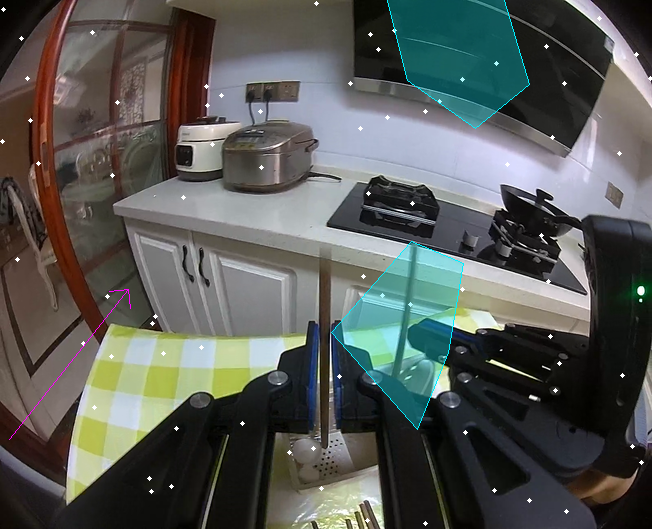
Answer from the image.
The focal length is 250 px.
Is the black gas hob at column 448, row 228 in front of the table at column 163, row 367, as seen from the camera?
No

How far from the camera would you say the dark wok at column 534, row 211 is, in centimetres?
About 51.3 cm

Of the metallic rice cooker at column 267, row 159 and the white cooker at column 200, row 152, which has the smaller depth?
The metallic rice cooker

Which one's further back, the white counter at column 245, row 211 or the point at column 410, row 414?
The white counter at column 245, row 211

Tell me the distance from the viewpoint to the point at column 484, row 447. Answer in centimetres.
About 4.5 cm

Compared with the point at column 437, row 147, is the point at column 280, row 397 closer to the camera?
Yes

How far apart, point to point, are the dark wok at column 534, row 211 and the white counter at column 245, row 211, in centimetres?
About 79.2 cm

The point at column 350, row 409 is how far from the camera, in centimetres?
About 6.7 cm

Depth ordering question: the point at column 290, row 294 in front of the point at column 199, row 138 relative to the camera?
Yes

